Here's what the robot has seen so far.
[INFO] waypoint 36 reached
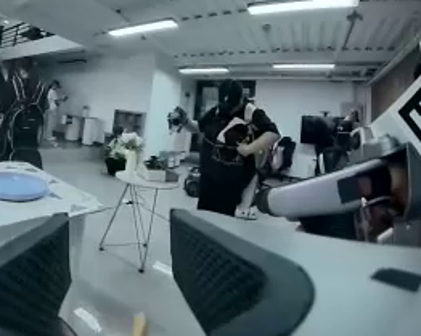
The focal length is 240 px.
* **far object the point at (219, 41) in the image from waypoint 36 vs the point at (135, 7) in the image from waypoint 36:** the point at (219, 41) in the image from waypoint 36
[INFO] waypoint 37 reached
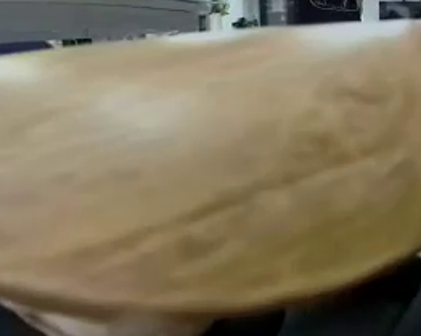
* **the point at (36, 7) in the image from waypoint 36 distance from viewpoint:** 2.7 meters
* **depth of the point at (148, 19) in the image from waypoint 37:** 0.4 meters
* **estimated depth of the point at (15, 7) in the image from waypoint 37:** 0.2 meters
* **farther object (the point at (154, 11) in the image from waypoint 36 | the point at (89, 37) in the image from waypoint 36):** the point at (89, 37) in the image from waypoint 36
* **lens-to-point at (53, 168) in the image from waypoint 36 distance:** 3.8 meters
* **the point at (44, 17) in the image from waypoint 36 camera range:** 3.0 meters
